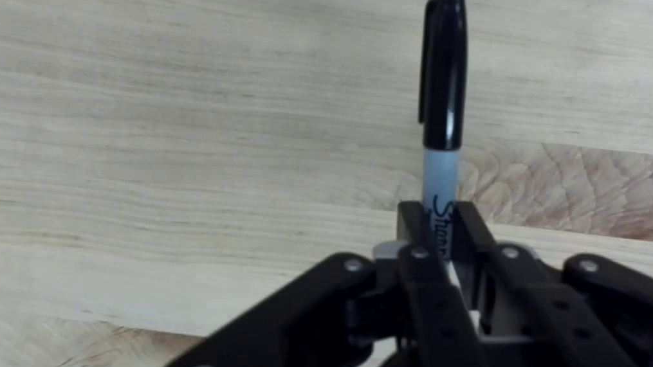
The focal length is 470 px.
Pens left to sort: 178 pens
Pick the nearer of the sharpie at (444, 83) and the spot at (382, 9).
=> The sharpie at (444, 83).
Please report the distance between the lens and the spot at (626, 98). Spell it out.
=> Twenty-one centimetres.
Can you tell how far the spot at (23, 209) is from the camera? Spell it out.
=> Twenty-six centimetres.
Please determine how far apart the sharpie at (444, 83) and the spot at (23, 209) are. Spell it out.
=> Twenty-three centimetres.
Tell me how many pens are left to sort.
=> There are 178 pens left to sort.
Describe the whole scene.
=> A dark mechanical gripper reaches in from the bottom of the view and holds a capped marker between its fingers. Behind it is a light wooden surface with visible grain and some darker, browner patches.
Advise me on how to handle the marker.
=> Grip the barrel gently and keep the cap on.
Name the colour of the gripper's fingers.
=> The gripper's fingers are black.
